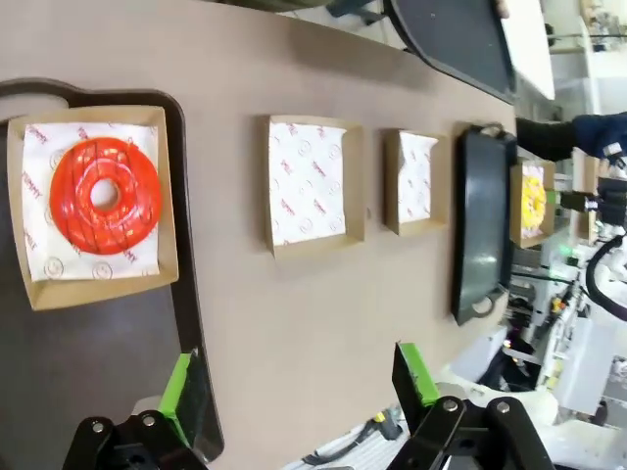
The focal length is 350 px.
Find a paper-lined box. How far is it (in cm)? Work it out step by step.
Location: (314, 154)
Opposite edges: (313, 117), (316, 252)
Size in the image = √((316 - 313)² + (252 - 117)²) = 135 px
Real size ≈ 15.3 cm
Depth = focal length · real size / size in the image = 350 · 15.3 / 135 = 39.7 cm
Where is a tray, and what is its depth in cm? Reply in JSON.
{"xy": [486, 151], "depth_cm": 66.0}
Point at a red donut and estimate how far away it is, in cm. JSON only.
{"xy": [99, 230], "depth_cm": 23.5}
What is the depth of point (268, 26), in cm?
33.7
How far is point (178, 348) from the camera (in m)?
0.326
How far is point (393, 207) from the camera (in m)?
0.474
